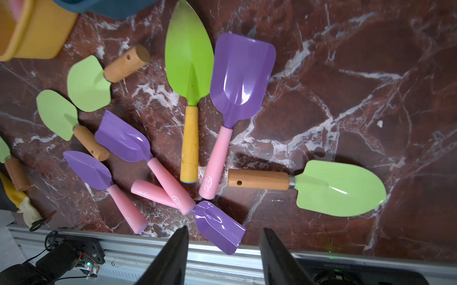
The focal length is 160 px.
**Question:** Quick one: is the light green shovel near (340, 189) leftward of the tool tip?
**Answer:** No

**Question:** Work out where to send the fingers, relative to themselves, to reach the wooden handle near (135, 58). Tell me briefly.
**Answer:** Roughly 4.4 in to the left, 3.4 in up and 6.4 in forward.

**Question:** Along the approach axis only, how far from the fingertips to the light green shovel near (340, 189)? Tell me briefly.
**Answer:** Around 3.9 in to go.

